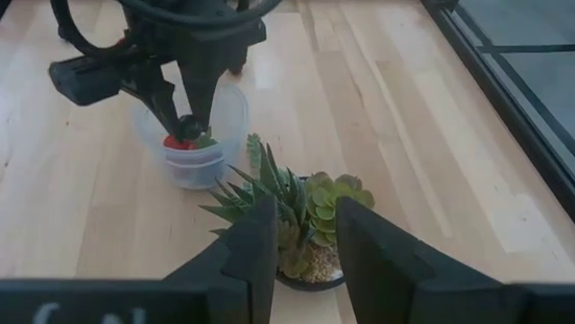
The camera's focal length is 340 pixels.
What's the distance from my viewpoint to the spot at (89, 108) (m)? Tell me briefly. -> The depth is 0.41 meters.
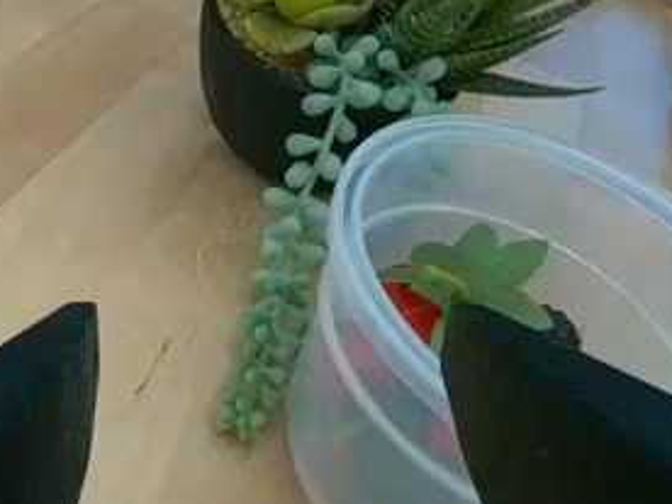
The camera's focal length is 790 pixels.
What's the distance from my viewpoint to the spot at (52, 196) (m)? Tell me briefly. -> The depth is 0.27 meters.
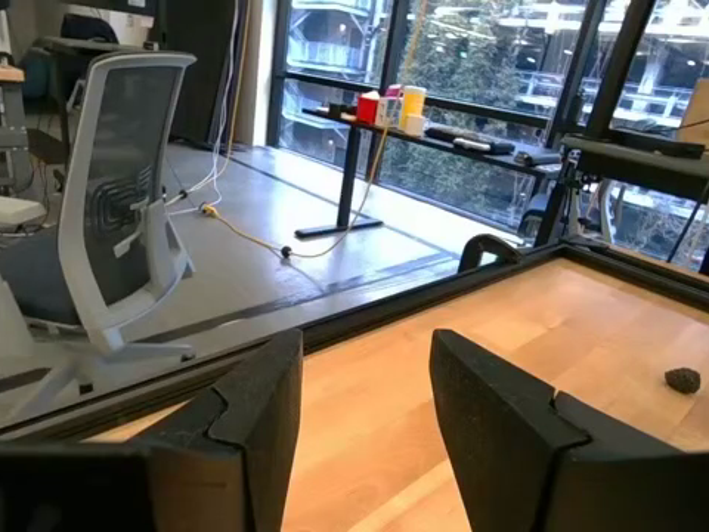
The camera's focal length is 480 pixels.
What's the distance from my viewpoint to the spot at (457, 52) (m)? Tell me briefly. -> The depth is 3.79 meters.
